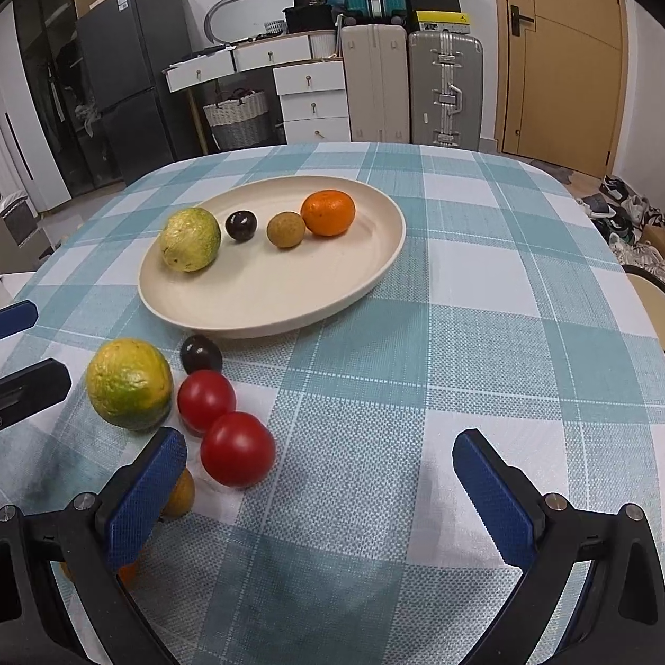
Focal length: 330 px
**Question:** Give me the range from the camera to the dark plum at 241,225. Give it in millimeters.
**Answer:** 239 millimeters

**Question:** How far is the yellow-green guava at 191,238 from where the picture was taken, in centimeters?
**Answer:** 20.5 centimeters

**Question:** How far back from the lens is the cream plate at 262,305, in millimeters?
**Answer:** 202 millimeters

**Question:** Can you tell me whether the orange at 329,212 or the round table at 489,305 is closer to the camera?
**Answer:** the round table

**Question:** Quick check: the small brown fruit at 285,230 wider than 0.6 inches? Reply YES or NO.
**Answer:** YES

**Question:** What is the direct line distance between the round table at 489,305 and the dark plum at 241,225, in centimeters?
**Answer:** 19.0 centimeters

